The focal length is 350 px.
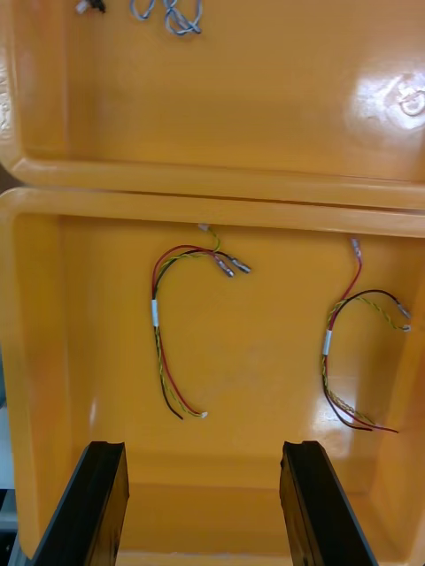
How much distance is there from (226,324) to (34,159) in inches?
7.40

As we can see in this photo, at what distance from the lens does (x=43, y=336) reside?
0.262m

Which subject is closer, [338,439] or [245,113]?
[245,113]

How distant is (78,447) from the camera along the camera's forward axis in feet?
1.093

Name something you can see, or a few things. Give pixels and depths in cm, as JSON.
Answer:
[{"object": "yellow bin", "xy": [251, 379], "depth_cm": 31.7}]

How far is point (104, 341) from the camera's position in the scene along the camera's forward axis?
304mm

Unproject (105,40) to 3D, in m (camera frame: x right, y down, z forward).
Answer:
(-0.069, -0.169, 0.240)

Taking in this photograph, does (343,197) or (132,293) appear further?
(132,293)

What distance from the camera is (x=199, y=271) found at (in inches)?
11.35

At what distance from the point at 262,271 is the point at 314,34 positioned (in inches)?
6.85

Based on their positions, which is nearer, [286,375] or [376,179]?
[376,179]

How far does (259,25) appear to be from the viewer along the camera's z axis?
0.786ft

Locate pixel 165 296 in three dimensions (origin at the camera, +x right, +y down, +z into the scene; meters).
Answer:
(-0.033, 0.012, 0.293)

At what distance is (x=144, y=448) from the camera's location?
335 mm

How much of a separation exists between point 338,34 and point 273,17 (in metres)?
0.048

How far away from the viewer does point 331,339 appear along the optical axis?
12.09 inches

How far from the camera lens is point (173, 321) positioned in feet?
0.983

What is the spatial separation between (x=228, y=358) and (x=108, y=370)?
108 millimetres
